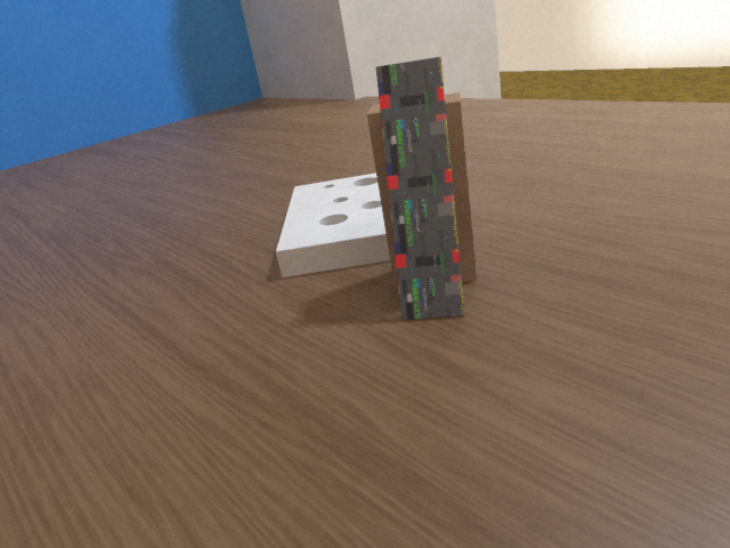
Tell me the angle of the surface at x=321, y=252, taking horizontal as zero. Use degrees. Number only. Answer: 90
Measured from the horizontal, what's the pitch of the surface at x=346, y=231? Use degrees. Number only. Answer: 0
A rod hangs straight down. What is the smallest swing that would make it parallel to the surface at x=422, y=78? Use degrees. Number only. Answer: 20
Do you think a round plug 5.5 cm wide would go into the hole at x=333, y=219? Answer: No.
